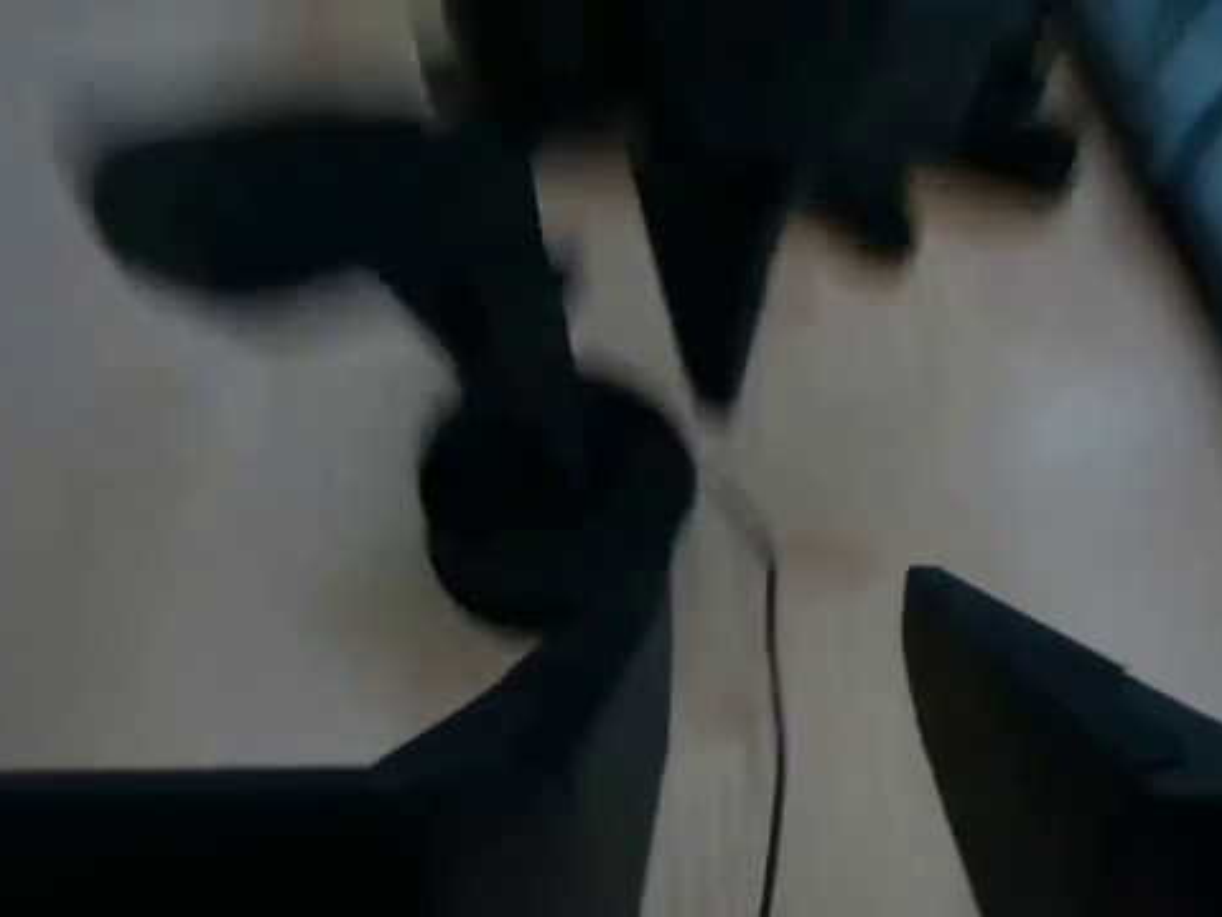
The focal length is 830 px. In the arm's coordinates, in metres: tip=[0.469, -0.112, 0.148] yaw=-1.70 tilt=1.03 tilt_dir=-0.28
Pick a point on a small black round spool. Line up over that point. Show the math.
Small black round spool: pixel (538, 546)
Spot straight below the gripper: (623, 847)
Error right in the image ~ -0.034 m
Error up in the image ~ 0.068 m
Image right, in the arm's axes = (cos(yaw), sin(yaw)) = (cos(-1.70), sin(-1.70)) = (-0.129, -0.992)
Image up, in the arm's axes = (-sin(yaw), cos(yaw)) = (0.992, -0.129)
Move = error right * image right + error up * image up = -0.034 * (-0.129, -0.992) + 0.068 * (0.992, -0.129) = (0.072, 0.025) m
New position = tip + move = (0.469, -0.112) + (0.072, 0.025) = (0.541, -0.087) m
Length of the move = sqrt(0.072**2 + 0.025**2) = 0.076 m
Lined up already (within 0.02 m)? 0.076 >= 0.02, so no
